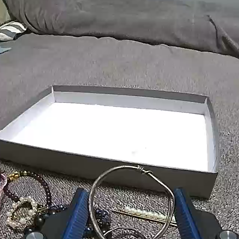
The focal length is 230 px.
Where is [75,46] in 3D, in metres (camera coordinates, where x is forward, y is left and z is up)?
(0.805, 0.163, 0.268)

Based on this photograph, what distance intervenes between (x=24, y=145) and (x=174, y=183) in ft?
0.570

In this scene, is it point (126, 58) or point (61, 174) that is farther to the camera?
point (126, 58)

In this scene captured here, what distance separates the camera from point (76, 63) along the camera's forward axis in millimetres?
645

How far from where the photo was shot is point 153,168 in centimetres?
21.5

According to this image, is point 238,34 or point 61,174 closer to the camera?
point 61,174

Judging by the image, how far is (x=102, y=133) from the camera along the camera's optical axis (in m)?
0.335

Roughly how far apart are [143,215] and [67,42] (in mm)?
808

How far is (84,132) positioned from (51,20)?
0.882 m

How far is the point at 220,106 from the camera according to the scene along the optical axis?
404mm

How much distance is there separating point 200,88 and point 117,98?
195mm

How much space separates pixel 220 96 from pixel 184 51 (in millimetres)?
335

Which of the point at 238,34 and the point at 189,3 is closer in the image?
the point at 238,34

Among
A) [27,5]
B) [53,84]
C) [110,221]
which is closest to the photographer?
[110,221]

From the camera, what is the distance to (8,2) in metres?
1.065

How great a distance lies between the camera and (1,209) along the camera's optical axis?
0.687ft

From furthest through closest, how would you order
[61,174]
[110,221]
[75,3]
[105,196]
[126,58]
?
[75,3] → [126,58] → [61,174] → [105,196] → [110,221]

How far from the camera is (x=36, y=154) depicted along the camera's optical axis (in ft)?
0.828

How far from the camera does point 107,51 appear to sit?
73.1cm

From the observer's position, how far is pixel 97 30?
910 mm

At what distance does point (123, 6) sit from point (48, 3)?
409mm

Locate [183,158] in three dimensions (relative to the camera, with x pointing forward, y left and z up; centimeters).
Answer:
(27.8, -8.0, -4.9)

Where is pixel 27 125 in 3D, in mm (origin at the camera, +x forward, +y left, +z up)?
(366, 154, -9)
